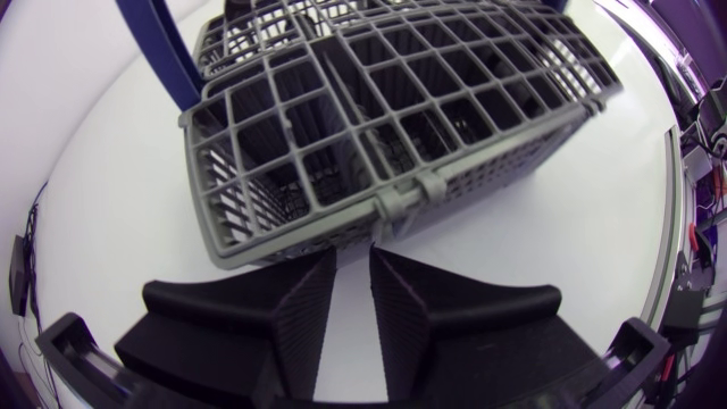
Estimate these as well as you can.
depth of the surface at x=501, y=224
6.9 in
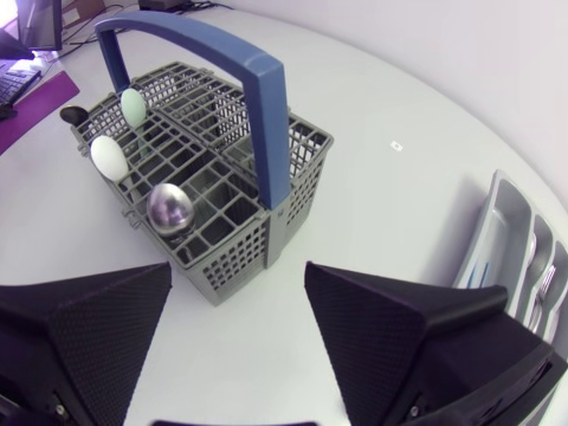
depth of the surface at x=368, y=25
19.4 in
